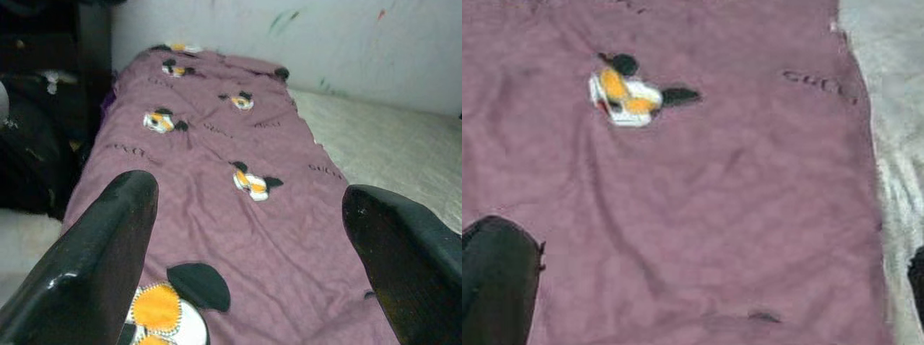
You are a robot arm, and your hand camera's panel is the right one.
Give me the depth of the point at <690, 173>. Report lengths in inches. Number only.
22.5
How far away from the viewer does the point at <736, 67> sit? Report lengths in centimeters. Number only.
73.0
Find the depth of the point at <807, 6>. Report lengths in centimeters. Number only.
87.2
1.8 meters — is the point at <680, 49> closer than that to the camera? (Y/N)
Y
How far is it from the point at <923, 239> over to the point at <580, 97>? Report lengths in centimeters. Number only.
39.2
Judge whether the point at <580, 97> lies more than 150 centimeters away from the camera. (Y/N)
N
